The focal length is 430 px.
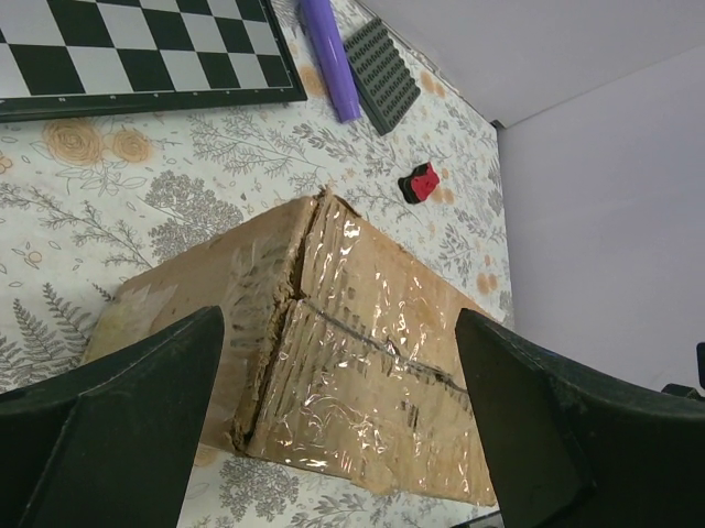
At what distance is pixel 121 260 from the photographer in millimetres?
324

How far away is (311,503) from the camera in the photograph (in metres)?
0.401

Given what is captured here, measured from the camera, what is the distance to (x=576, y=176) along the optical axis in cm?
81.6

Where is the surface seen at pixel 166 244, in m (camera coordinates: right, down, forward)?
(-0.144, -0.019, 0.352)

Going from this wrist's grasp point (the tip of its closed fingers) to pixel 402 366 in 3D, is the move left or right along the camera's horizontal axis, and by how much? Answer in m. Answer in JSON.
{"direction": "right", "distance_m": 0.027}

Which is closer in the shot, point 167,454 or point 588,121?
point 167,454

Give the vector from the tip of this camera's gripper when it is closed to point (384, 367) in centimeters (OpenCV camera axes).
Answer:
(1.9, 2.4, 3.4)

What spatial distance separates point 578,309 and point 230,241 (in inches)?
28.79

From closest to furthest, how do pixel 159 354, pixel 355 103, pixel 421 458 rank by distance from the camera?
pixel 159 354
pixel 421 458
pixel 355 103

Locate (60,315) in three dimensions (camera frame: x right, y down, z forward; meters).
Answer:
(-0.192, 0.032, 0.289)

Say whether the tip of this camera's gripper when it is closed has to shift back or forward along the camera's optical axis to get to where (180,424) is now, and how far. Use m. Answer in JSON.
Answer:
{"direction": "back", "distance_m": 0.037}

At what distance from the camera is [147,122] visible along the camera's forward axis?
0.360m

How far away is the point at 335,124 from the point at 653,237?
22.19 inches

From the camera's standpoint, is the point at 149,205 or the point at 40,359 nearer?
the point at 40,359

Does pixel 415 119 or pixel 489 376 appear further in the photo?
pixel 415 119

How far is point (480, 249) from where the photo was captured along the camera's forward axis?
2.457 feet

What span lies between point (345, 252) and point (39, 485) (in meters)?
0.132

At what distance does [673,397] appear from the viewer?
3.05 inches

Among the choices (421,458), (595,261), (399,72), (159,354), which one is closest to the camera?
(159,354)

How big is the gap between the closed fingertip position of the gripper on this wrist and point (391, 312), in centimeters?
4.9

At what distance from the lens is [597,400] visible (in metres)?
0.071

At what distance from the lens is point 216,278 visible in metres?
0.197

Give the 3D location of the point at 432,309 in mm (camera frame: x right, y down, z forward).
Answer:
(44, 21, 216)

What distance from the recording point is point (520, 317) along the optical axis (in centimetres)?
83.0

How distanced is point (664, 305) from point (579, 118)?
391 millimetres

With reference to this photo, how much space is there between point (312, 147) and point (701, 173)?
0.632 m

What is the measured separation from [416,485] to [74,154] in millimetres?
319
